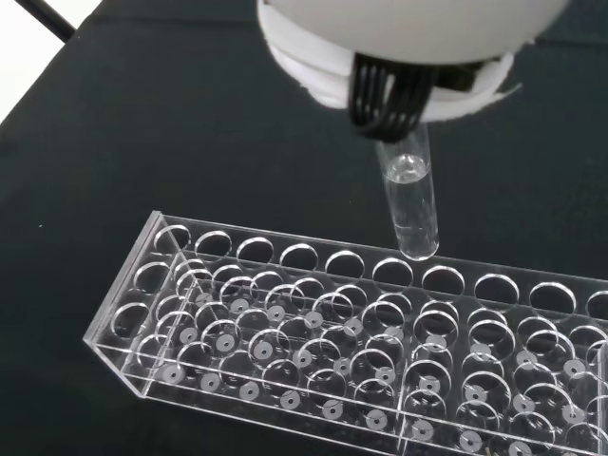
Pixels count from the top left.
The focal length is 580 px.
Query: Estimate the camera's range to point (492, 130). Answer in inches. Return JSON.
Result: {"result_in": 16.4}
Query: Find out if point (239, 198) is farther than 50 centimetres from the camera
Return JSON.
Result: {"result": false}
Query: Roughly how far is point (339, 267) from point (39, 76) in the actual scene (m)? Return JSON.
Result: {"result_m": 0.342}
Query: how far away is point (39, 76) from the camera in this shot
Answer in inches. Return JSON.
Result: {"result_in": 20.2}
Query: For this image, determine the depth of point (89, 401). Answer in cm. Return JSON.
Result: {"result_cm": 32.5}
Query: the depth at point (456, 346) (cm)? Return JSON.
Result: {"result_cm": 30.7}
